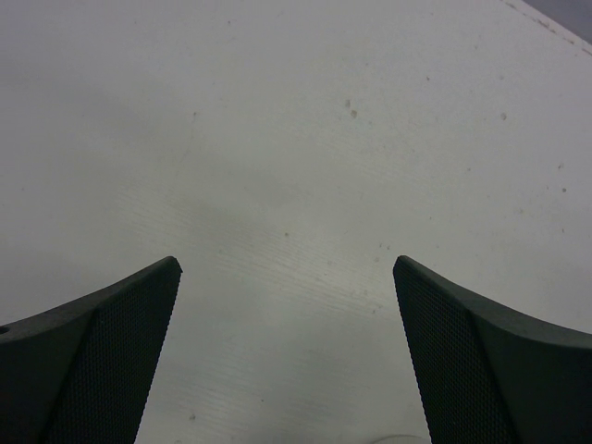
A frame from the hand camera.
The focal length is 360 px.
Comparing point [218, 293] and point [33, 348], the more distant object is point [218, 293].
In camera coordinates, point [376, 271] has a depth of 316 millimeters.
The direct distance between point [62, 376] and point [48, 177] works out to 218 millimeters.
